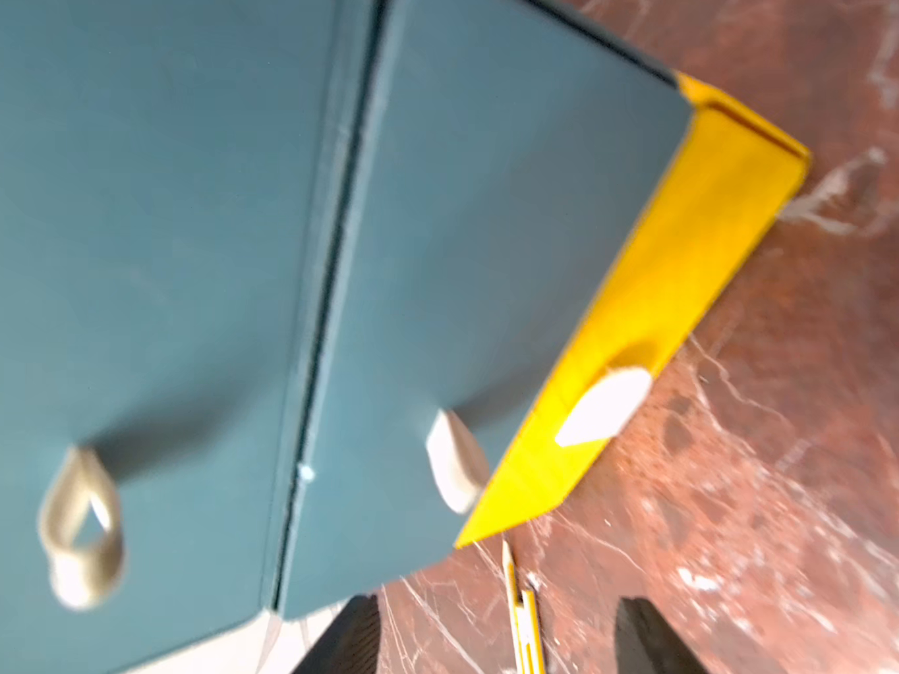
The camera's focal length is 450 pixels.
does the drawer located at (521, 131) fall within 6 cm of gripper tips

no

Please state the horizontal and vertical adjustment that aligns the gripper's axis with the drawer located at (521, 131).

right 0.4 cm, then up 8.6 cm

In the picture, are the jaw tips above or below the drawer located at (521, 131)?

below

